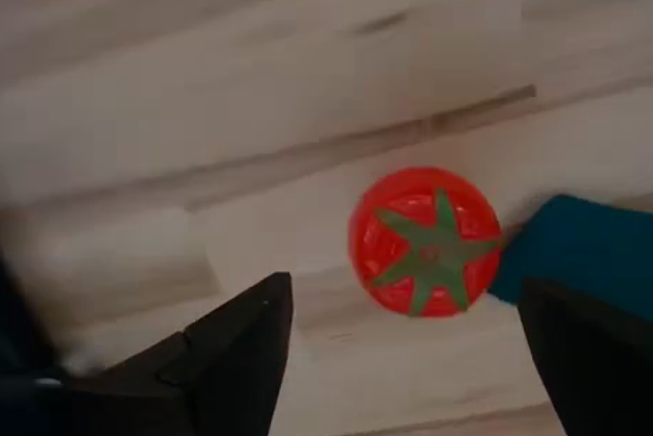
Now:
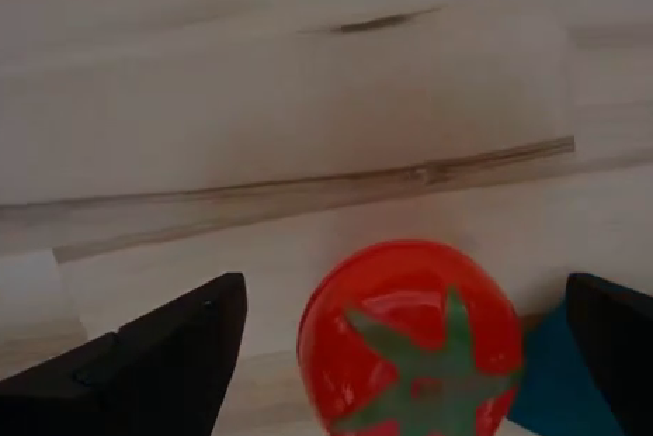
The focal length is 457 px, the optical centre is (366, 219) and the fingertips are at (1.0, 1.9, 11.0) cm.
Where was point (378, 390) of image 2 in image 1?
[397, 258]
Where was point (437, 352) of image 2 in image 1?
[433, 229]
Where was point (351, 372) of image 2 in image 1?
[379, 249]
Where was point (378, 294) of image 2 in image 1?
[394, 200]
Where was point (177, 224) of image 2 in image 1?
[268, 177]
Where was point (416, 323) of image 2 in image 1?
[418, 214]
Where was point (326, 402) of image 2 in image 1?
[366, 272]
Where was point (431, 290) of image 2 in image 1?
[427, 193]
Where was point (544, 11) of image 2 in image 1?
out of view
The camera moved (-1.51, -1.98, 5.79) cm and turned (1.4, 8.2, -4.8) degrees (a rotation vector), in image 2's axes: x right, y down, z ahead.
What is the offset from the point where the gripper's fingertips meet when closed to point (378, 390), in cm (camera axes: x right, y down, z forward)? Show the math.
Match in image 1: (397, 258)
Lens distortion: small
Corrected for the turn = (397, 258) rotated by (-1.4, -8.2, 4.8) degrees = (328, 269)
Disparity in y = 269 - 390 = -121 px
Pixels from centre = 269 - 219 = 50 px
Depth = (focal length · move down - pixels from centre · move ahead) / disparity = (457 · (-1.98) - 50 · 5.79) / (-121) = (-904.86 - 289.5) / (-121) = -1194.36 / (-121) = 9.9 cm
Right of the camera = (x - centre x) · depth / focal length = (378 - 366) · 9.9 / 457 = 0.3 cm
Down from the camera = (y - centre y) · depth / focal length = (390 - 219) · 9.9 / 457 = 3.7 cm
Offset = (right, down, depth) - fingertips = (0.3, 3.7, 9.9) - (1.0, 1.9, 11.0) = (-0.7, 1.8, -1.1) cm
Would the fingertips close on that exact spot? maybe
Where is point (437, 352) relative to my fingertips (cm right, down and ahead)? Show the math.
Match in image 1: (433, 229)
Lens distortion: small
Corrected for the turn = (433, 229) rotated by (-1.4, -8.2, 4.8) degrees = (366, 243)
Disparity in y = 243 - 352 = -109 px
Pixels from centre = 243 - 219 = 24 px
Depth = (focal length · move down - pixels from centre · move ahead) / disparity = (457 · (-1.98) - 24 · 5.79) / (-109) = (-904.86 - 138.96) / (-109) = -1043.82 / (-109) = 9.6 cm
Right of the camera = (x - centre x) · depth / focal length = (437 - 366) · 9.6 / 457 = 1.5 cm
Down from the camera = (y - centre y) · depth / focal length = (352 - 219) · 9.6 / 457 = 2.8 cm
Offset = (right, down, depth) - fingertips = (1.5, 2.8, 9.6) - (1.0, 1.9, 11.0) = (0.5, 0.9, -1.4) cm
Would the fingertips close on that exact spot? yes
